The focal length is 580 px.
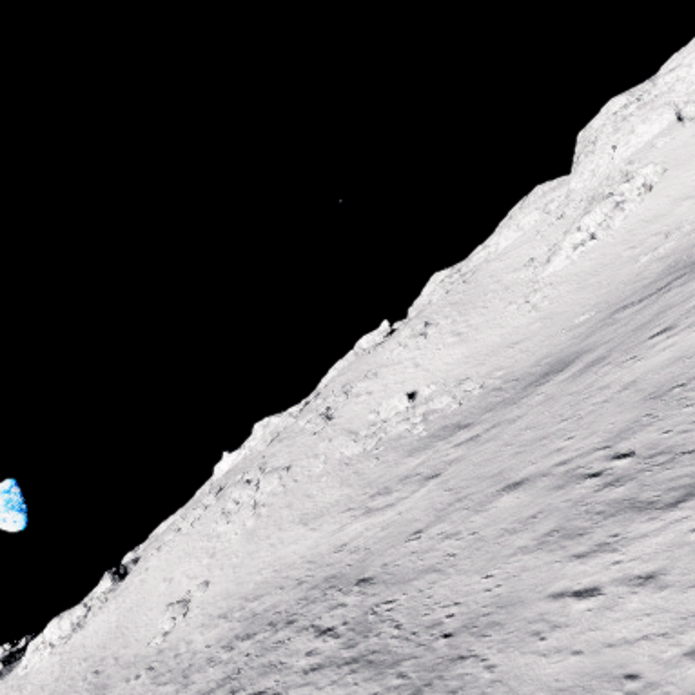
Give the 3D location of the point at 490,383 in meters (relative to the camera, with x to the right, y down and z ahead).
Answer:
(9.13, 2.67, 39.18)

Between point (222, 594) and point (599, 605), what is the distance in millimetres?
27559

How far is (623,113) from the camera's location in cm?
6805

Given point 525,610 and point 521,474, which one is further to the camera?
point 521,474

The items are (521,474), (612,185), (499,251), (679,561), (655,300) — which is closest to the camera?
(679,561)

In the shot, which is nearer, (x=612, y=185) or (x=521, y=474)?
(x=521, y=474)

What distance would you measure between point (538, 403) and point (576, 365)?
3.58 m

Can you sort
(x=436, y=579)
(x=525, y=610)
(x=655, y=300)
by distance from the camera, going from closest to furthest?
1. (x=525, y=610)
2. (x=436, y=579)
3. (x=655, y=300)

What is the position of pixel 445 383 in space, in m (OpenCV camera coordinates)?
(6.96, 2.98, 43.69)

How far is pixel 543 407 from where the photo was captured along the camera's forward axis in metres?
27.5

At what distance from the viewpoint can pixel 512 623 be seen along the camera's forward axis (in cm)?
1351

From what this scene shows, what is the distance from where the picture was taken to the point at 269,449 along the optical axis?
54590mm

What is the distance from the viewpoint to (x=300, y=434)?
51.9 metres

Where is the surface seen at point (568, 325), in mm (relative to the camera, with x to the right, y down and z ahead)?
(14212, -1038, 40463)

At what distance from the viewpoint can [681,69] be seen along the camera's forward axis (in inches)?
2589

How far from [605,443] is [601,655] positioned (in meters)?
9.61

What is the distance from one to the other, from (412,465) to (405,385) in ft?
48.3

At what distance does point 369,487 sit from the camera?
115 ft

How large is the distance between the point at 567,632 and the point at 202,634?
2439cm

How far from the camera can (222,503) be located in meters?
49.6

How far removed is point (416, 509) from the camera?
84.3ft

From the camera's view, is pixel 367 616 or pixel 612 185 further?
pixel 612 185

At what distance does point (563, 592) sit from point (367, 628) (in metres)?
6.63
